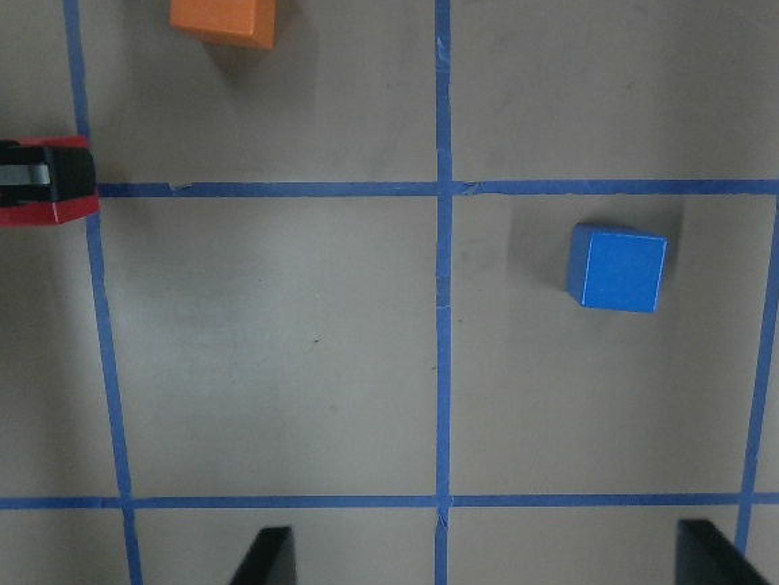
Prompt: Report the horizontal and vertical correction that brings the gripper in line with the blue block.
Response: 103 millimeters right, then 61 millimeters up

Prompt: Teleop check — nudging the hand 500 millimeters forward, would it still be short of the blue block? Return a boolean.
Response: false

